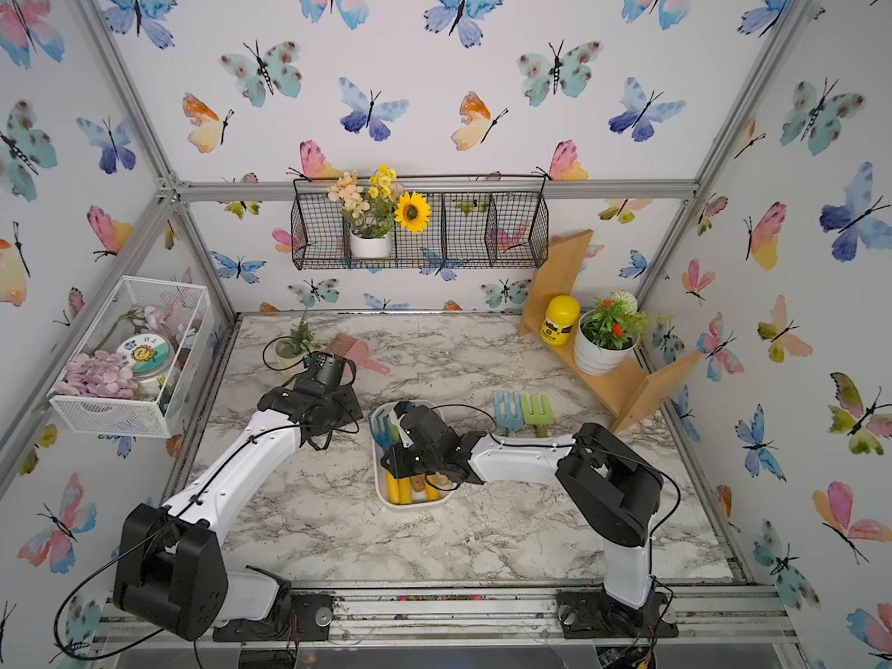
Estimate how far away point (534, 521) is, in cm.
86.6
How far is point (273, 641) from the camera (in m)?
0.719
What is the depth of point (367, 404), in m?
1.045
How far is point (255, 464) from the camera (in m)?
0.500
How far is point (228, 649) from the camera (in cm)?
72.6
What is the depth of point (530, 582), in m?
0.811
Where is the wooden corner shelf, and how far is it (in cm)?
(624, 395), 95.6 cm
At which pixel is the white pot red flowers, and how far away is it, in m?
(607, 331), 0.885 m
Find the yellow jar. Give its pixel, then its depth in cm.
(563, 310), 99.5 cm
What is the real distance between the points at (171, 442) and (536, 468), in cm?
84.4
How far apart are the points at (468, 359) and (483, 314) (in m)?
0.195
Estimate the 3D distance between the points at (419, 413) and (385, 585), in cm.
34.9
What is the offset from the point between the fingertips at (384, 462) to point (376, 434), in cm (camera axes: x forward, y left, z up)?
1.5, 1.8, 5.7
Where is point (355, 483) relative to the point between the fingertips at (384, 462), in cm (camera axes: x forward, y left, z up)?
1.4, 6.4, -5.0
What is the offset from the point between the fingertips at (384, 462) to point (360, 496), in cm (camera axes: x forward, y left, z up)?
-0.6, 5.1, -7.1
